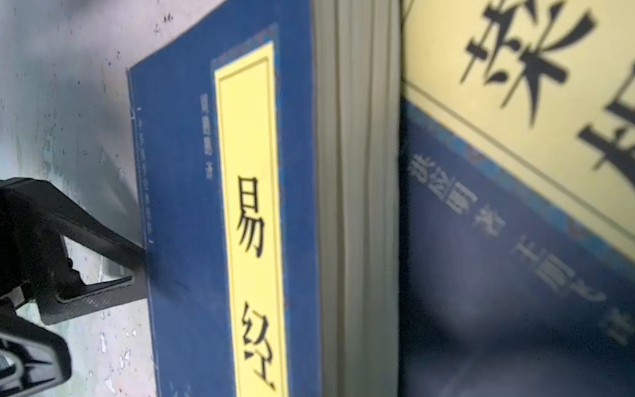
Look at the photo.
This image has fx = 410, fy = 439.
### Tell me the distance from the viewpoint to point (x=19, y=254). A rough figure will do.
179 millimeters, roughly.

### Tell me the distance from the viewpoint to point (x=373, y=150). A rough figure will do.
78 millimeters, roughly.

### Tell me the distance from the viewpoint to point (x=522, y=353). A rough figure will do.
70 millimeters, roughly.

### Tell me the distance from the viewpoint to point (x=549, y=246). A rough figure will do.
65 millimeters, roughly.

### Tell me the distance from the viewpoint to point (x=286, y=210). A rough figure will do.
79 millimeters, roughly.

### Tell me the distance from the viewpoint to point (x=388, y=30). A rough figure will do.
79 millimeters, roughly.

